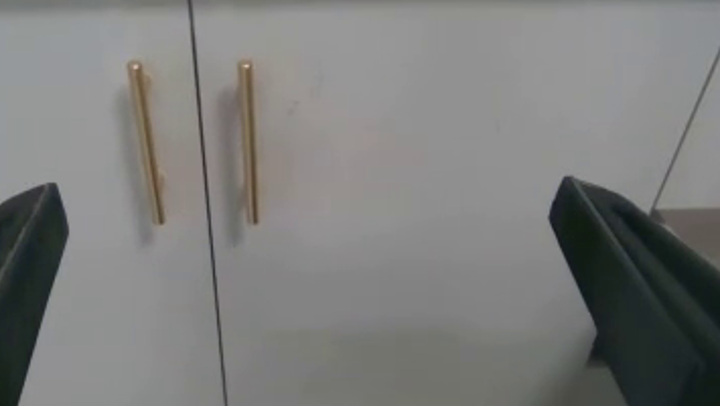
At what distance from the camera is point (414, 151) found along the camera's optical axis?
0.551m

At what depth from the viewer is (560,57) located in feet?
1.703

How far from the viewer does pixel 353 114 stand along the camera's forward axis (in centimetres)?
52.2

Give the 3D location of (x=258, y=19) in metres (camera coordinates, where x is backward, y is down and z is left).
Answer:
(-0.461, -0.127, 0.072)

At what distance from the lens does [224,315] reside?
635mm

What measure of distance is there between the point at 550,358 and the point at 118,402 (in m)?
0.475

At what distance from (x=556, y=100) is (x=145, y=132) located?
316 millimetres

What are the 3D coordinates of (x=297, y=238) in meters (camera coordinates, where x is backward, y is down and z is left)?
(-0.591, 0.032, 0.058)

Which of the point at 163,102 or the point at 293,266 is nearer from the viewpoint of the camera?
the point at 163,102

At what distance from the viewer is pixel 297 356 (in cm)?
68.7

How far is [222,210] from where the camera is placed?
55.8 centimetres

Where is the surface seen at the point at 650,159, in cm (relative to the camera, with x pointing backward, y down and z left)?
(-59.3, -3.5, -23.8)

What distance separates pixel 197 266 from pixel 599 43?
374mm

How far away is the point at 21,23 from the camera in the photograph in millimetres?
434

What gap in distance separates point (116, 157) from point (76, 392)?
0.315 metres

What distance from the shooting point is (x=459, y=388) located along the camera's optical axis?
755 millimetres

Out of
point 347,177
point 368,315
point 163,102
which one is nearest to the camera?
point 163,102

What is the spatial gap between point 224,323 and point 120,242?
140 millimetres

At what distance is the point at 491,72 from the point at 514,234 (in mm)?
171

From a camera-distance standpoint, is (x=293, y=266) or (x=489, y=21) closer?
(x=489, y=21)

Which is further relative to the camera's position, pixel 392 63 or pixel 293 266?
pixel 293 266

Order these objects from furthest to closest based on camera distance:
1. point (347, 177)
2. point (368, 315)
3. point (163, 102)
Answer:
1. point (368, 315)
2. point (347, 177)
3. point (163, 102)

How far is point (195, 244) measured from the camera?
57.7 cm
